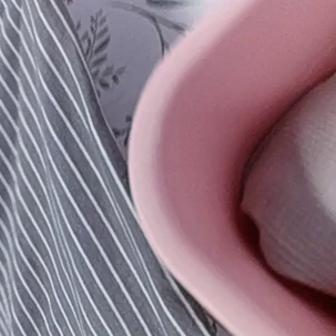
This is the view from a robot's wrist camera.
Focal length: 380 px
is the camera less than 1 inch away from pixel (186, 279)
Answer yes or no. No.
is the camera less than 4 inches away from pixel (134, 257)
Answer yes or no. No.
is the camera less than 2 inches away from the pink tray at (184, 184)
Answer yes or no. No.
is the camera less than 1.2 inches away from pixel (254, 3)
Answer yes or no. No.
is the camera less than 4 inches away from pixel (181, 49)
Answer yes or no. Yes.
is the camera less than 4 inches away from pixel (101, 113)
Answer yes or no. No.
